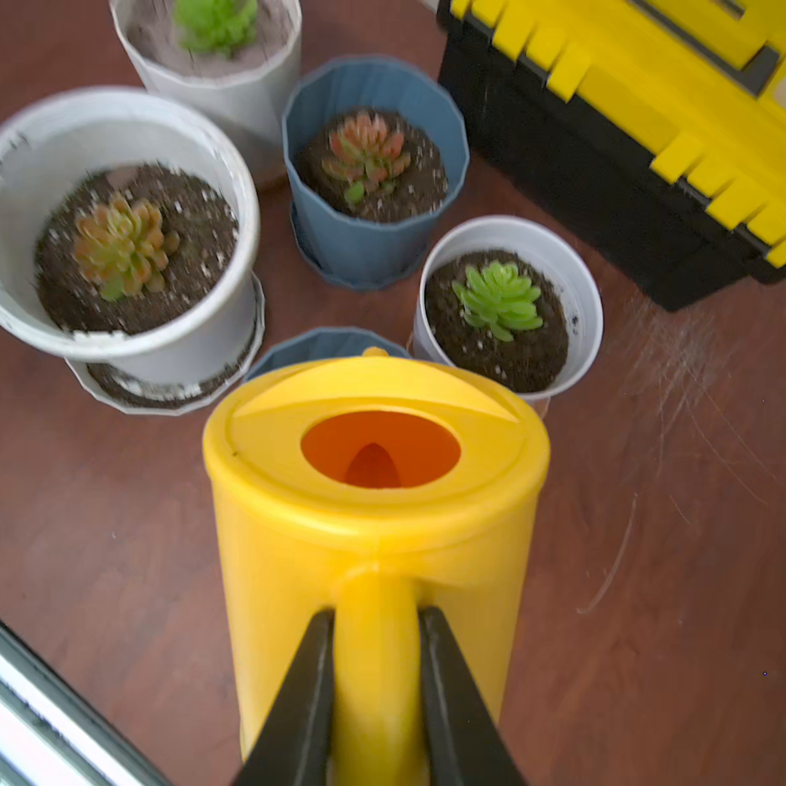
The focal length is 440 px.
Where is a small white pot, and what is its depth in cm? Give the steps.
Pixel: (92, 129)
Edges: (78, 360), (151, 95)
Size in the image = √((151 − 78)² + (360 − 95)²) = 275 px
True size ≈ 17.1 cm
Depth = focal length × true size ÷ size in the image = 440 × 17.1 ÷ 275 = 27.4 cm
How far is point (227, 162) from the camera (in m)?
0.279
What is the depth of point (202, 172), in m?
0.318
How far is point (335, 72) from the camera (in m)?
0.339
